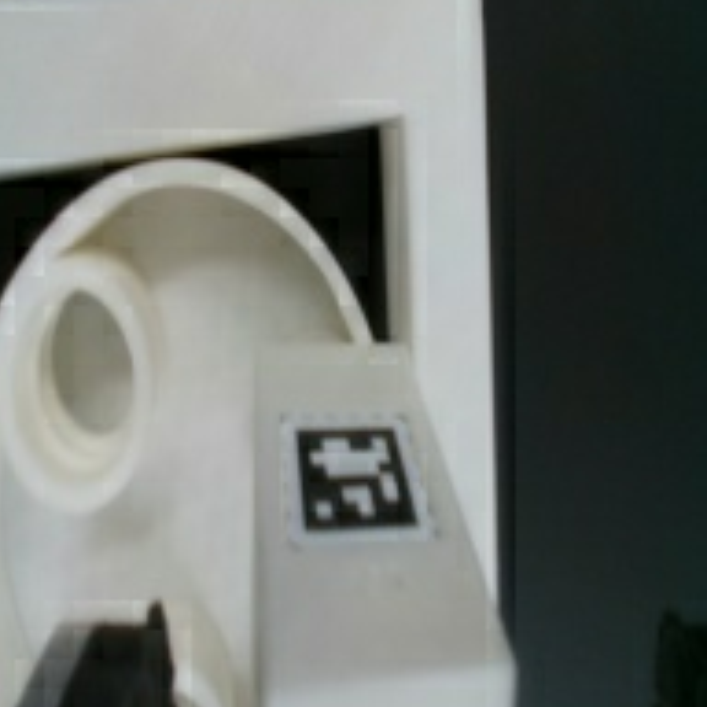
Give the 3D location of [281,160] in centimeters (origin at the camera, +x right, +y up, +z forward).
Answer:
(-2.0, 3.0, 16.3)

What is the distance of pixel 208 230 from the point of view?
0.15m

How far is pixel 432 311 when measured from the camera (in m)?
0.14

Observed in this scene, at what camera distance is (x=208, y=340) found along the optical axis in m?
0.16

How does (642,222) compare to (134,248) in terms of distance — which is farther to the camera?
(642,222)

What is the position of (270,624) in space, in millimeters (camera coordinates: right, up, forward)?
(-12, -22, 85)

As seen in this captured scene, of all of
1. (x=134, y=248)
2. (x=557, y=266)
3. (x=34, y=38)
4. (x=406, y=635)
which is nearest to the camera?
(x=406, y=635)

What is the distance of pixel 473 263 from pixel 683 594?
0.12 meters

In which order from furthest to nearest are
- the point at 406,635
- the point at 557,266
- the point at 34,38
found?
the point at 557,266, the point at 34,38, the point at 406,635

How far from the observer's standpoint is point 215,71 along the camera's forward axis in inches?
5.17

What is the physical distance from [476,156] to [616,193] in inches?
2.51

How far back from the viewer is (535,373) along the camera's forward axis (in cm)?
18.1

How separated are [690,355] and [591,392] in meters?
0.04

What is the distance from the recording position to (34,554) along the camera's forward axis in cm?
15.3

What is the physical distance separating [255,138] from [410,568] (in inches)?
2.74

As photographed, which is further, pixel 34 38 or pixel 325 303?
pixel 325 303

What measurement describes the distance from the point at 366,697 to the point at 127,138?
8.9 centimetres

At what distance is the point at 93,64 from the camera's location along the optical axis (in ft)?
0.42

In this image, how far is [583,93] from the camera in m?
0.17

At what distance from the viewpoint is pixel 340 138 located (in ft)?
0.54

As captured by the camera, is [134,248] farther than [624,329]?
No

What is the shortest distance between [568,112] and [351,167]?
0.221ft

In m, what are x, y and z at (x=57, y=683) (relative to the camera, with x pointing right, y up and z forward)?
(-0.036, -0.023, 0.072)
